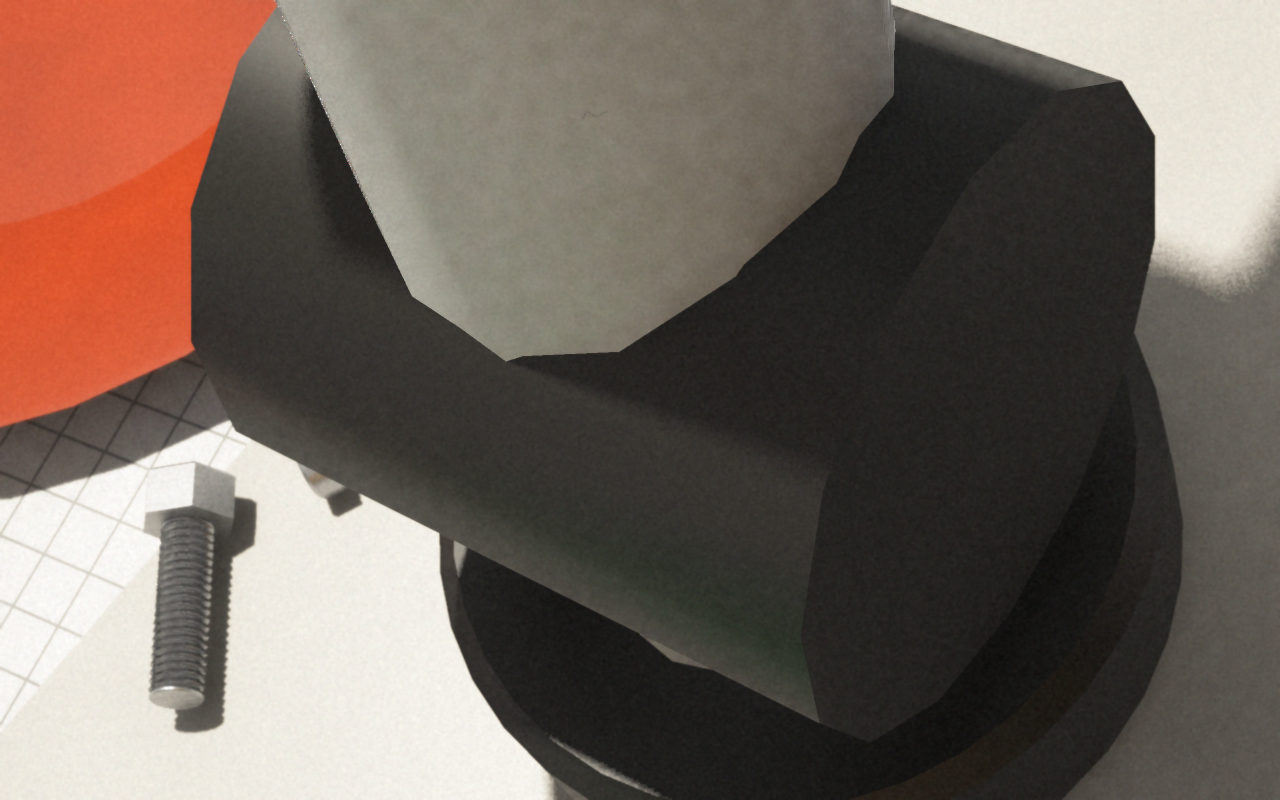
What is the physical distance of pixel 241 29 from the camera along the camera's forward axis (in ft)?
1.626

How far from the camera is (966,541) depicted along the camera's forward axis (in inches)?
12.40

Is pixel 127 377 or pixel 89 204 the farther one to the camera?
pixel 89 204

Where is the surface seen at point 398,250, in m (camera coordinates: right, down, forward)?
(-0.029, -0.018, 0.288)

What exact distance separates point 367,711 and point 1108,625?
135mm

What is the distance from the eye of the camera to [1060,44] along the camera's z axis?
17.40 inches

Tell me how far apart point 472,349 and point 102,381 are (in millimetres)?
172

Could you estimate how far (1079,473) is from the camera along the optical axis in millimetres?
344

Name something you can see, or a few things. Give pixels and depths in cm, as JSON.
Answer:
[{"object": "bolt", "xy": [184, 571], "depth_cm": 43.1}]

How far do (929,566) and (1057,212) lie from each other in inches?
1.86

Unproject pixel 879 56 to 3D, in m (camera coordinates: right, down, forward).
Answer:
(0.027, -0.039, 0.277)

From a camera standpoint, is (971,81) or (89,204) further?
(89,204)

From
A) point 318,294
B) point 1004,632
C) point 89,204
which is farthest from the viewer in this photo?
point 89,204

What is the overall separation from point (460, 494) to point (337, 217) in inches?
1.51

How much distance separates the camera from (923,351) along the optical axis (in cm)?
27.9

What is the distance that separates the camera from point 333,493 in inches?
17.22

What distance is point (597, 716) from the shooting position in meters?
0.369

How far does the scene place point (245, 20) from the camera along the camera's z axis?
496mm
